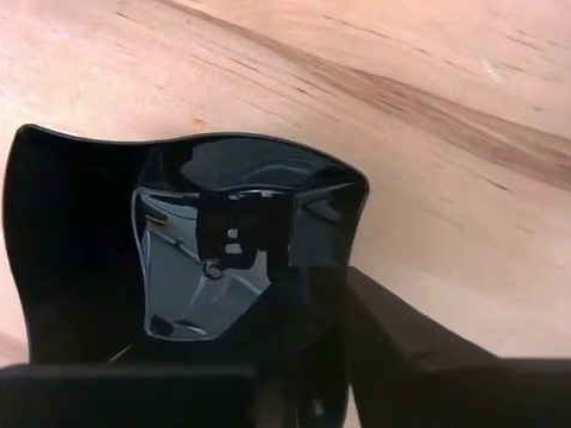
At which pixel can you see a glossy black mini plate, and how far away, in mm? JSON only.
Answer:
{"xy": [187, 255], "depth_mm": 106}

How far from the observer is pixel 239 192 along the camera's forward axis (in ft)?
0.334

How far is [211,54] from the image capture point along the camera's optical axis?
0.379 ft

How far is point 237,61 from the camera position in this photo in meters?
0.115

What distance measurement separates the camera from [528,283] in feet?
0.373

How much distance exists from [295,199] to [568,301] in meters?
0.087

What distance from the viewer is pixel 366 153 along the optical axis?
114 millimetres

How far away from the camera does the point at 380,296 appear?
0.276 ft

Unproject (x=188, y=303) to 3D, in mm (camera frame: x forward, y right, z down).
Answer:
(109, -27, 25)

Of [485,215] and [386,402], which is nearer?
[386,402]

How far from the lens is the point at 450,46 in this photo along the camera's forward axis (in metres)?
0.104

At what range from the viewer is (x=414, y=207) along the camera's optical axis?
0.377 feet

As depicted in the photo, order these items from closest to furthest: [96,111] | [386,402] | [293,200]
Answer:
[386,402]
[293,200]
[96,111]

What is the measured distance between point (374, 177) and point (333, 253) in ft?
0.087

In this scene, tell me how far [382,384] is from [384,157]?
65 mm

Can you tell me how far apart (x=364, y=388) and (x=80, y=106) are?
120 millimetres

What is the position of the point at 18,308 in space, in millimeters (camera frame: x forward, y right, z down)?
(148, -104, 37)
